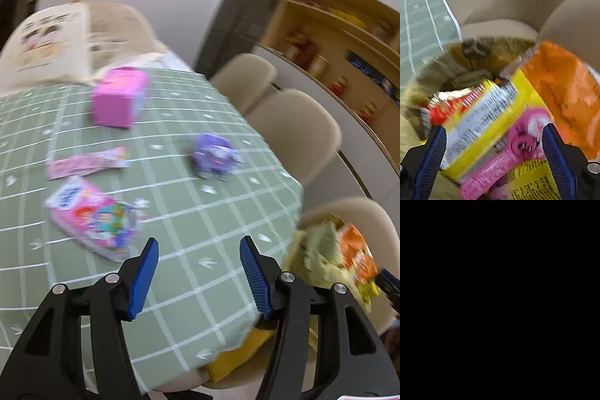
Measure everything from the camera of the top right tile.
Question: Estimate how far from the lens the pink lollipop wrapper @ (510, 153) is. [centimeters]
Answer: approximately 15.2 cm

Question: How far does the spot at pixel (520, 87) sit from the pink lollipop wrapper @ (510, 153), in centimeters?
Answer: approximately 5.2 cm

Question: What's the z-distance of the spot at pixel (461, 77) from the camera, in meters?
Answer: approximately 0.237 m

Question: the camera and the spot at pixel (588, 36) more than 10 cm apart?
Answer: yep

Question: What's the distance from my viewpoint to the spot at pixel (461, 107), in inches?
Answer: approximately 6.5 in

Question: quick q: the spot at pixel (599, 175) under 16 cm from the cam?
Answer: yep

